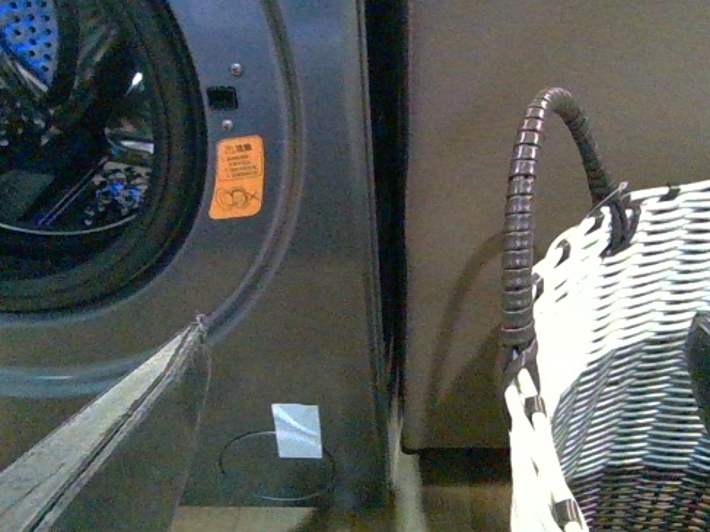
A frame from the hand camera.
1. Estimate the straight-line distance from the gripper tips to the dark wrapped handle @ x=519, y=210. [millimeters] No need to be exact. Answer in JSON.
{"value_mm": 128}
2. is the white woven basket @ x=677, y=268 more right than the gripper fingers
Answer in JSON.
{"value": true}
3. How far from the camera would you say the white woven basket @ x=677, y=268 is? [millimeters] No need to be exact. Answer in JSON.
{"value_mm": 367}
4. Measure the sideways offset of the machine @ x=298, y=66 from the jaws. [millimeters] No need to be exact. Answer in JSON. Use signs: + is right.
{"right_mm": -61}
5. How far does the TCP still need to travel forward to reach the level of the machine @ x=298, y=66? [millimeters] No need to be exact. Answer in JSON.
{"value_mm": 266}
